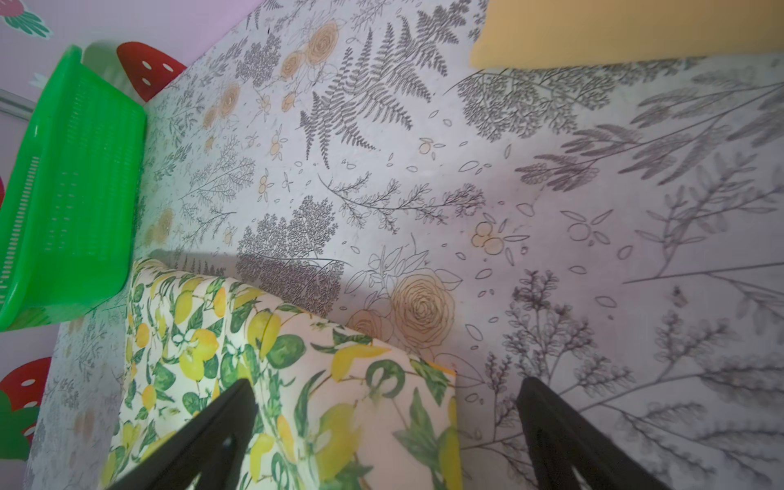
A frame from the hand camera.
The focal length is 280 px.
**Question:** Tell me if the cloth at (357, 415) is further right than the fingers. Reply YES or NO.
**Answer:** NO

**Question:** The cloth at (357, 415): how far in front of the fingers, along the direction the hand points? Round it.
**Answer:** 0.01 m

